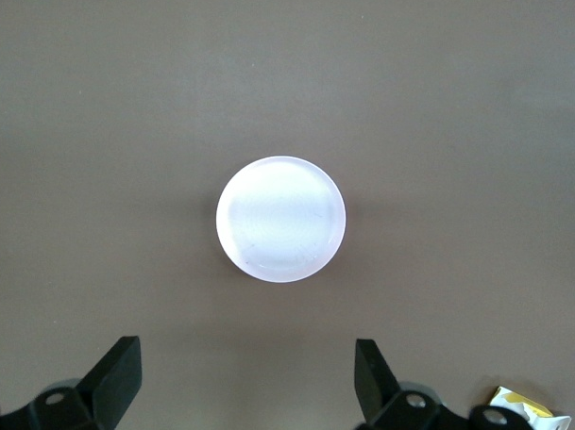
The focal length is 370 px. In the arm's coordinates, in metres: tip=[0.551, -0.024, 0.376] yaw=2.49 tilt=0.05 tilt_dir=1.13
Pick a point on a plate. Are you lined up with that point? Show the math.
Plate: at (279, 212)
Going straight down, the gripper lands at: (262, 212)
Gap right in the image ≈ 0.026 m
Gap up in the image ≈ -0.001 m
Image right, in the arm's axes = (cos(yaw), sin(yaw)) = (cos(2.49), sin(2.49)) = (-0.795, 0.606)
Image up, in the arm's axes = (-sin(yaw), cos(yaw)) = (-0.606, -0.795)
Move = gap right × image right + gap up × image up = 0.026 × (-0.795, 0.606) + (-0.001) × (-0.606, -0.795) = (-0.020, 0.017) m
Goal = tip + move = (0.551, -0.024) + (-0.020, 0.017) = (0.531, -0.007) m
Length of the move = √((-0.020)² + 0.017²) = 0.026 m
Lined up (within 0.02 m)? 0.026 ≥ 0.02, so no
